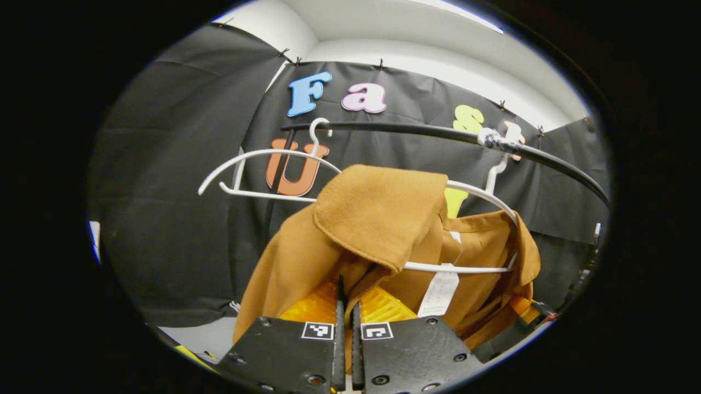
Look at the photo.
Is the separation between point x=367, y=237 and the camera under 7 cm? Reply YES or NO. NO
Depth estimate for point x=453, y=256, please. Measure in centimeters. About 16.1 cm
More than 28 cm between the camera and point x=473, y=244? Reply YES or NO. NO
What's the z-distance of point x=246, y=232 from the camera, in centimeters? About 79.8 cm
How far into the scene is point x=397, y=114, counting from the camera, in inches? About 28.7 in
